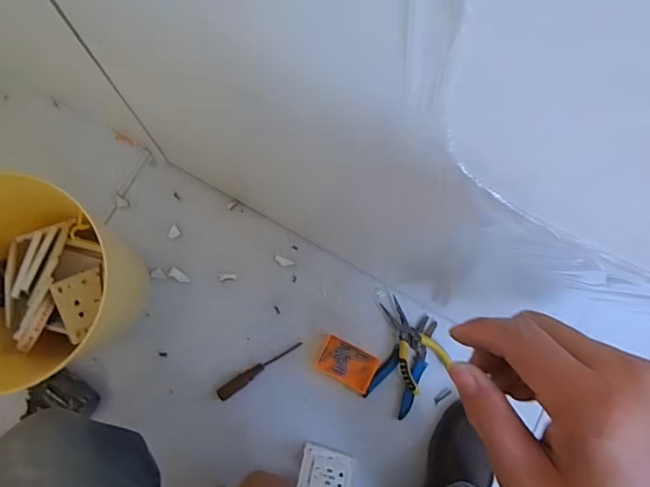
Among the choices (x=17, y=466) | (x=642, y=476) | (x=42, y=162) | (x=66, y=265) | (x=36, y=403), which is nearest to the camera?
(x=642, y=476)

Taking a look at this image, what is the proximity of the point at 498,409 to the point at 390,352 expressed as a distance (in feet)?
1.738

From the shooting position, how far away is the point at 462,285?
77.0 cm

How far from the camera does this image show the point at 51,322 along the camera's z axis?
1.884 ft

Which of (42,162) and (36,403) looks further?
(42,162)

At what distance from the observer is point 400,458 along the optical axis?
0.713 metres

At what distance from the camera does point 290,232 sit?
0.760 m

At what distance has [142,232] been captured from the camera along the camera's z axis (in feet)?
2.363

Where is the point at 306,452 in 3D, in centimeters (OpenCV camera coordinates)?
(-3.0, 32.7, 69.9)

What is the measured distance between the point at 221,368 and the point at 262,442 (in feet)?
0.424

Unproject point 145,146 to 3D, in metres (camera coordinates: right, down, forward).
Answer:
(-0.304, -0.163, 0.745)

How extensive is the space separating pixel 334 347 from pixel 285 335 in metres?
0.082

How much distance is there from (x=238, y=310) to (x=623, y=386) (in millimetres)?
602

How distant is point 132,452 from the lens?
476 mm

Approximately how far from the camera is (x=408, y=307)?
0.753 meters

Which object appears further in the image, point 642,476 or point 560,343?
point 560,343

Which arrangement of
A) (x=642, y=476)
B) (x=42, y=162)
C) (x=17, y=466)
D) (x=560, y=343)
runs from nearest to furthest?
(x=642, y=476)
(x=560, y=343)
(x=17, y=466)
(x=42, y=162)

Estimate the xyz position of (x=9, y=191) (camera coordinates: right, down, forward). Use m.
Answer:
(-0.409, -0.067, 0.562)

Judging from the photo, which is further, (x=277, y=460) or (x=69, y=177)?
(x=69, y=177)

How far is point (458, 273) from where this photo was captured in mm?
764

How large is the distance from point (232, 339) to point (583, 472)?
594 millimetres

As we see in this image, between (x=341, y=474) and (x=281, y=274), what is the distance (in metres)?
0.324

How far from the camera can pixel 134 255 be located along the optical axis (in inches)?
27.93
